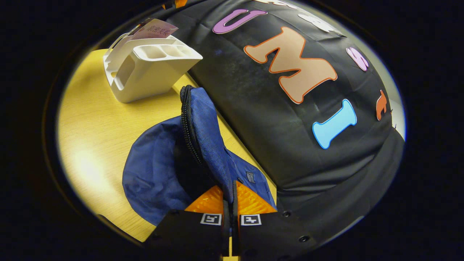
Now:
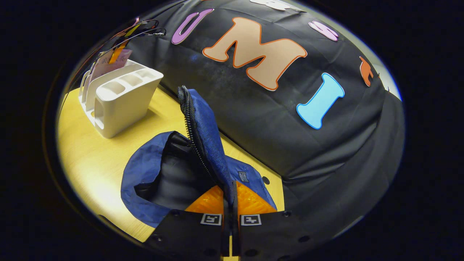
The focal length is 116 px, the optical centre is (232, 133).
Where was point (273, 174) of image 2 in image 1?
[271, 182]
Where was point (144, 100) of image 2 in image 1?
[173, 76]
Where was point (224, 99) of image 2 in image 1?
[250, 99]
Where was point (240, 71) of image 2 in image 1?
[274, 77]
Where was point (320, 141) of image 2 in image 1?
[322, 161]
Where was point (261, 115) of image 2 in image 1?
[280, 123]
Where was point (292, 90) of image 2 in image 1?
[314, 108]
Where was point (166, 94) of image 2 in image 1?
[190, 80]
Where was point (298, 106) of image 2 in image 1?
[315, 123]
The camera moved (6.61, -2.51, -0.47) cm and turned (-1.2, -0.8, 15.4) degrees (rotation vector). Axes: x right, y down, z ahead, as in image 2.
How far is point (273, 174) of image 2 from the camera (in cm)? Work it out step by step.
Same point in image 1: (271, 182)
Lens distortion: too large to triangulate
Estimated depth ~ 57.2 cm
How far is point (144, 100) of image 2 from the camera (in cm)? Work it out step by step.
Same point in image 1: (173, 76)
Lens distortion: too large to triangulate
Estimated depth ~ 28.5 cm
